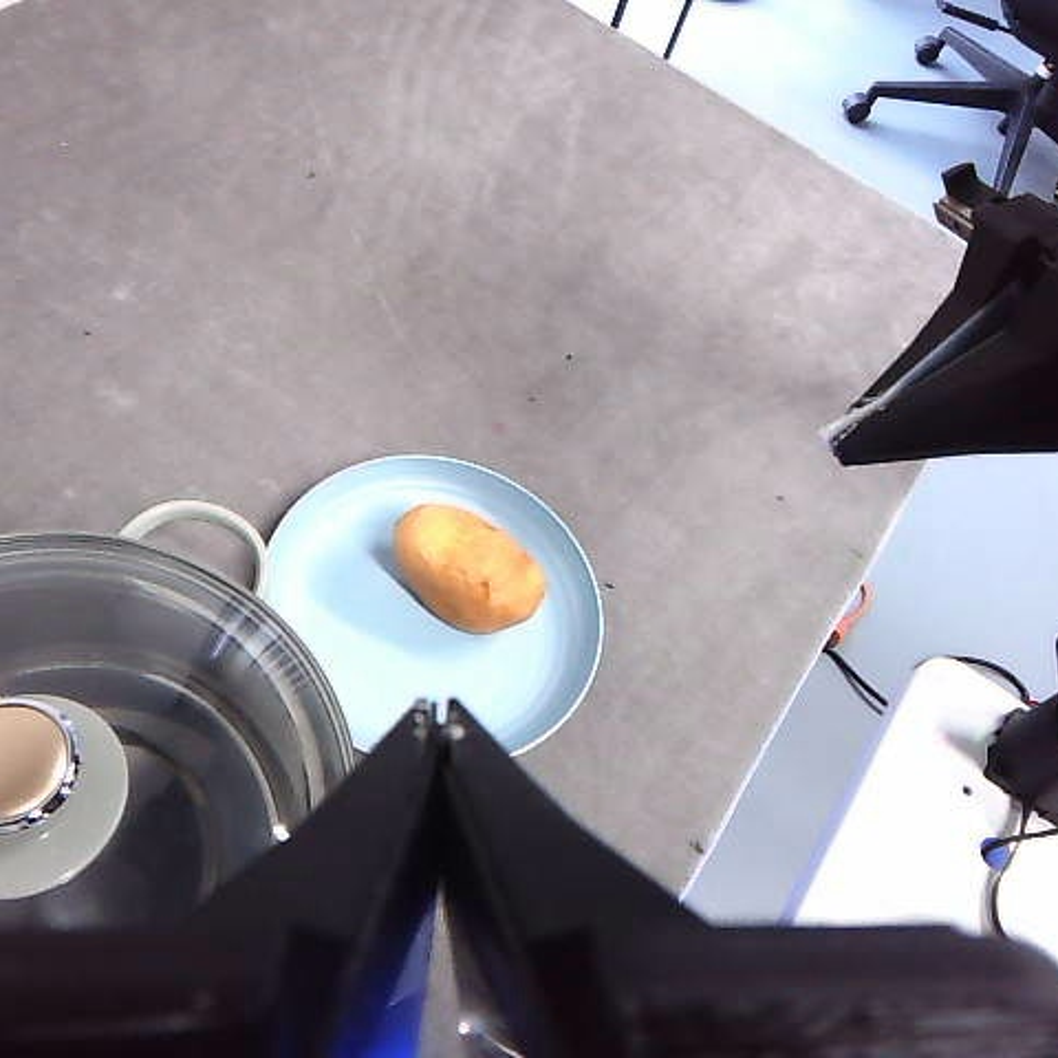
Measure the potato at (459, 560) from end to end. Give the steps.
Actual size ≈ 8.8 cm
Opposite edges: (410, 511), (519, 620)
Apparent size = √((519 − 410)² + (620 − 511)²) = 154 px
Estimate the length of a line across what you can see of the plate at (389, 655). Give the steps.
Actual size ≈ 20.1 cm
Opposite edges: (356, 465), (530, 747)
Apparent size = √((530 − 356)² + (747 − 465)²) = 331 px
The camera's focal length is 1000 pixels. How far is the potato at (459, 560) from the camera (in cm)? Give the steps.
Depth = focal length × actual size / apparent size = 1000 × 8.8 / 154 = 57.1 cm
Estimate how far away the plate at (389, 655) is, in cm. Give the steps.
Depth = focal length × actual size / apparent size = 1000 × 20.1 / 331 = 60.7 cm
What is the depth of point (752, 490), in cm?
69.5
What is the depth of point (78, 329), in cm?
66.8
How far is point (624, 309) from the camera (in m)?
0.768
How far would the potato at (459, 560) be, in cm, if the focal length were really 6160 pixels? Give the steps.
Depth = focal length × actual size / apparent size = 6160 × 8.8 / 154 = 352.0 cm
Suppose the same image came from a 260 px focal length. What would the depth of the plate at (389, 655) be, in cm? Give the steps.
Depth = focal length × actual size / apparent size = 260 × 20.1 / 331 = 15.8 cm
